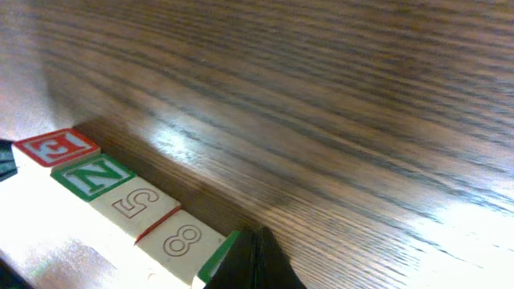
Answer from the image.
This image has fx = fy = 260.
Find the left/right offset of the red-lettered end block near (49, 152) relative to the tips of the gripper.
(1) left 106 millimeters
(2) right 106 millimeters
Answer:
(1)
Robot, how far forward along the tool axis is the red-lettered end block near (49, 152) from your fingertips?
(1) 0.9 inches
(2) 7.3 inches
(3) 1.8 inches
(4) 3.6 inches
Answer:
(3)
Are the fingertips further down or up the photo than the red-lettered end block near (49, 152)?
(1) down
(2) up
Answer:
(1)
